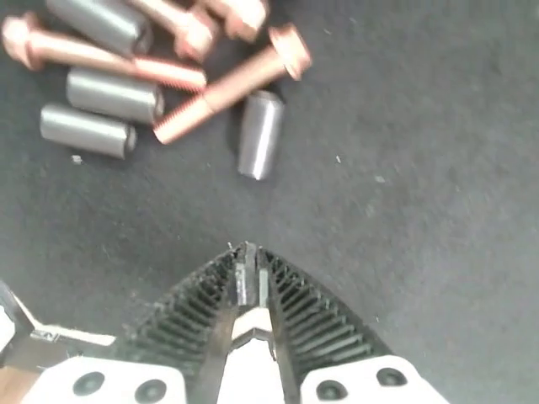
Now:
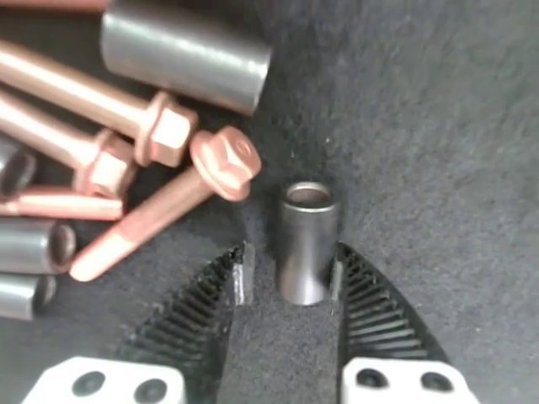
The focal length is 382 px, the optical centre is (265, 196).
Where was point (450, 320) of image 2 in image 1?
[432, 176]
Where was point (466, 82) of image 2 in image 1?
out of view
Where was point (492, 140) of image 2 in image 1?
[458, 18]
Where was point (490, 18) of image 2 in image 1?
out of view
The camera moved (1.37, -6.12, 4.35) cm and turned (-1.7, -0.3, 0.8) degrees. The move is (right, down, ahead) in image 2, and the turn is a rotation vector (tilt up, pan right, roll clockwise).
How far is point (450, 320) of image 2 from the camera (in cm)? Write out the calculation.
Same point in image 1: (432, 176)
Lens distortion: small
Corrected for the turn = (432, 176) rotated by (1.7, 0.3, -0.8) degrees = (434, 162)
Disparity in y = 162 - 320 = -158 px
Pixels from centre = 162 - 196 = -34 px
Depth = (focal length * move down - pixels from centre * move ahead) / disparity = (382 * (-6.12) - (-34) * 4.35) / (-158) = (-2337.84 - (-147.9)) / (-158) = -2189.94 / (-158) = 13.9 cm
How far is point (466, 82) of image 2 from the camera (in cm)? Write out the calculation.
Same point in image 1: out of view, so can't triangulate
Depth by eye: about 10.0 cm
